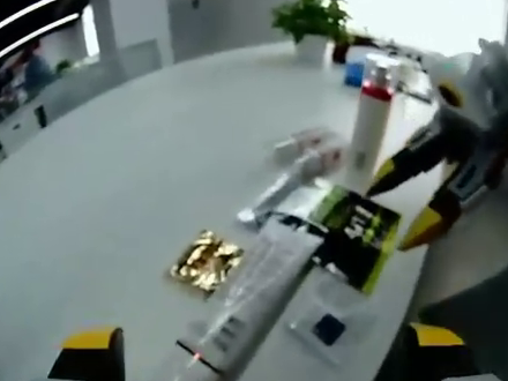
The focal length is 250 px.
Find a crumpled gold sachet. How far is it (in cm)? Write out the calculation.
Pixel: (206, 261)
Opposite edges: (189, 283), (224, 241)
Span in pixels = √((224 − 189)² + (283 − 241)²) = 55 px
Physical span ≈ 5.5 cm
Depth = focal length × physical span ÷ span in pixels = 250 × 5.5 ÷ 55 = 25.0 cm
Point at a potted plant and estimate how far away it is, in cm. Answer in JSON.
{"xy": [311, 22], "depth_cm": 70.4}
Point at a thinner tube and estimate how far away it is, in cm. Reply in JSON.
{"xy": [281, 189], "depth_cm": 29.9}
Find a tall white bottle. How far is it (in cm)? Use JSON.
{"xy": [368, 114], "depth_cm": 24.3}
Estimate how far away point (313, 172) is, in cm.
31.1
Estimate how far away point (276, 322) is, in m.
0.193
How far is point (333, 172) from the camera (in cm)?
32.1
